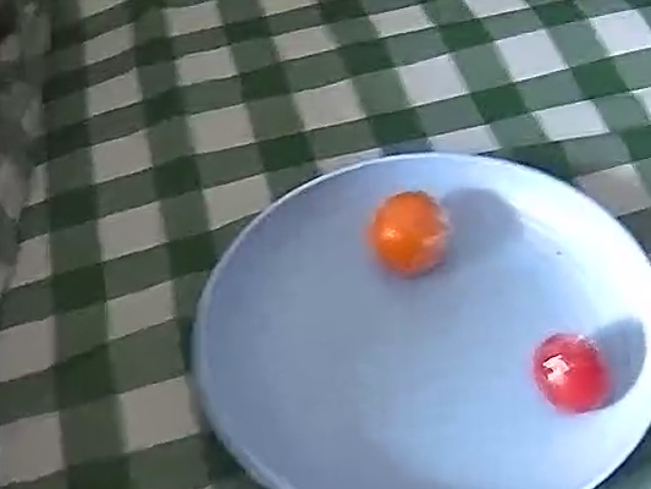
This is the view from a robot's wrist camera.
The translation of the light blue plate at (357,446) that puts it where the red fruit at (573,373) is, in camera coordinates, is 85 mm to the right, 30 mm up and 19 mm back.
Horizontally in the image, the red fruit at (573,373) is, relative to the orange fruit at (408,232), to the right.
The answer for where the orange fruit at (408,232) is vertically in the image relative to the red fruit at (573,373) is up.
